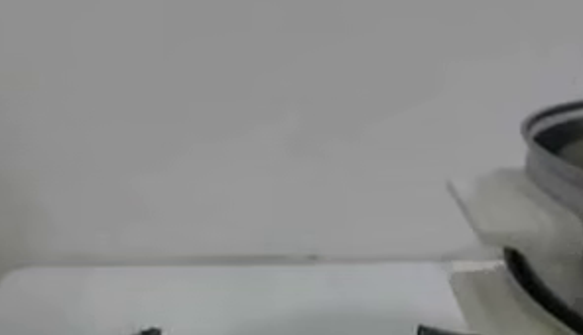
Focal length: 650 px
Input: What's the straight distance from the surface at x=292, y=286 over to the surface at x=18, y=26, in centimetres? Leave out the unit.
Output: 38.2
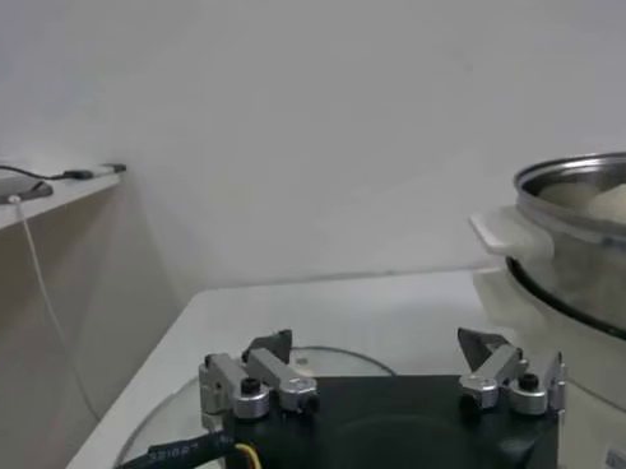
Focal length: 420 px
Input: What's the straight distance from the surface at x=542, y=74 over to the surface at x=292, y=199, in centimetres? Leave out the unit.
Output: 42.8
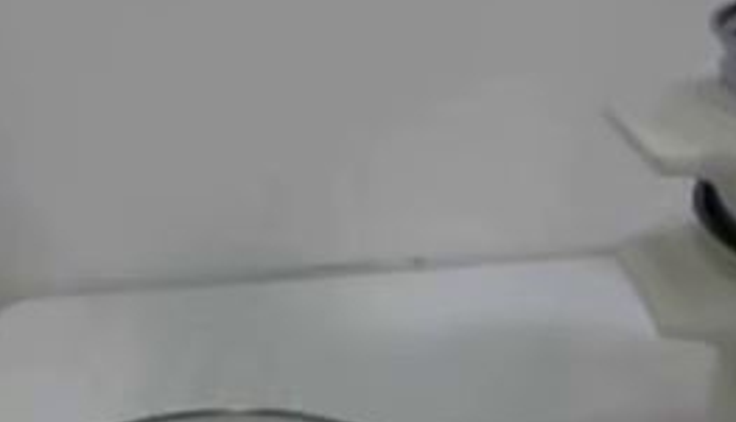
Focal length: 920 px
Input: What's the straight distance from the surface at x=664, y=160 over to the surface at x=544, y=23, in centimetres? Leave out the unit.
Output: 38.6
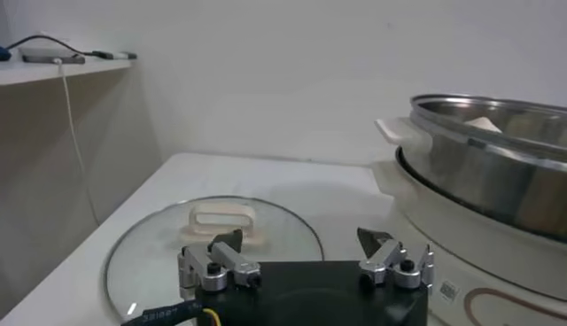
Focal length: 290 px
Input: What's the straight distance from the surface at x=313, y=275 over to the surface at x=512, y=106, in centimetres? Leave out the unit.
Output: 45.3
